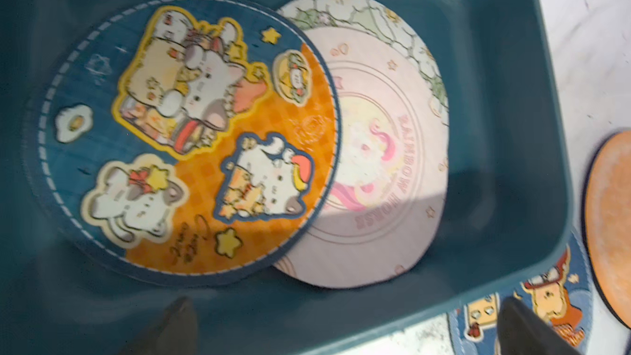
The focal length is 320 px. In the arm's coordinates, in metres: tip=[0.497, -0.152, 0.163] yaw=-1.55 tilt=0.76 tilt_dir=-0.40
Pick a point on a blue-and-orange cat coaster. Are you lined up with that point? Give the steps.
Blue-and-orange cat coaster: pixel (558, 293)
Going straight down, the gripper lands at: (286, 258)
Error right in the image ~ 0.267 m
Error up in the image ~ -0.048 m
Image right, in the arm's axes = (cos(yaw), sin(yaw)) = (cos(-1.55), sin(-1.55)) = (0.021, -1.000)
Image up, in the arm's axes = (-sin(yaw), cos(yaw)) = (1.000, 0.021)
Move = error right * image right + error up * image up = 0.267 * (0.021, -1.000) + (-0.048) * (1.000, 0.021) = (-0.042, -0.268) m
New position = tip + move = (0.497, -0.152) + (-0.042, -0.268) = (0.455, -0.420) m
Length of the move = sqrt((-0.042)**2 + (-0.268)**2) = 0.271 m
Lined up (within 0.02 m)? 0.271 >= 0.02, so no
